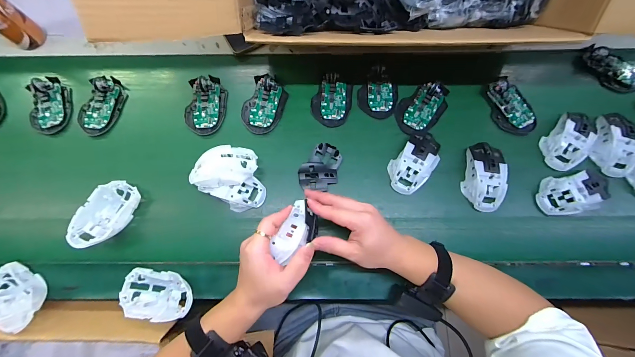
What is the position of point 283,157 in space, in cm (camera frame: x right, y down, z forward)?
(-6.1, -3.7, 48.5)

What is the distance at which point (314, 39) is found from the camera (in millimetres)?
399

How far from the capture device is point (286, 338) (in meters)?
0.543

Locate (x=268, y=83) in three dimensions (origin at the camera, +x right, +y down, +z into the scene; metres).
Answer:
(-0.090, -0.176, 0.502)

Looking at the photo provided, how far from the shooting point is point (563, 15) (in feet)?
1.402

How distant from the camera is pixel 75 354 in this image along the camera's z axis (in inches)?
17.38

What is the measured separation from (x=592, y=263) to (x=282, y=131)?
0.545m

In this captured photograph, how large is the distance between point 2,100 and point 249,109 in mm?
473

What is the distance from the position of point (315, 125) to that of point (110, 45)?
17.58 inches

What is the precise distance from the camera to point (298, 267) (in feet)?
1.064

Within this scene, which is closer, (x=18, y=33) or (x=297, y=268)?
(x=297, y=268)

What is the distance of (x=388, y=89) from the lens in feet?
1.676

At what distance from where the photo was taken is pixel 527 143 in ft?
1.585

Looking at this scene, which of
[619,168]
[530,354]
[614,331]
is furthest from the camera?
[614,331]

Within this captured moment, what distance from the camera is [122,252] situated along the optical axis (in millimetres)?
461

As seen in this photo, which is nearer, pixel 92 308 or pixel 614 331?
pixel 92 308

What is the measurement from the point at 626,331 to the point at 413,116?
100.9 centimetres

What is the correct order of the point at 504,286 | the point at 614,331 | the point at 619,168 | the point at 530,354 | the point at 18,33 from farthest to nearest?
the point at 614,331
the point at 18,33
the point at 619,168
the point at 504,286
the point at 530,354

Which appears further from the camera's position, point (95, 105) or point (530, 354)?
point (95, 105)

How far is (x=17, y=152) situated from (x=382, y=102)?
67.1cm

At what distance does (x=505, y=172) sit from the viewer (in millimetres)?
439

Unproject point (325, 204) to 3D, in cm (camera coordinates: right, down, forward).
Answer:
(1.1, 3.7, 38.8)

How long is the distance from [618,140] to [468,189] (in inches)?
9.92
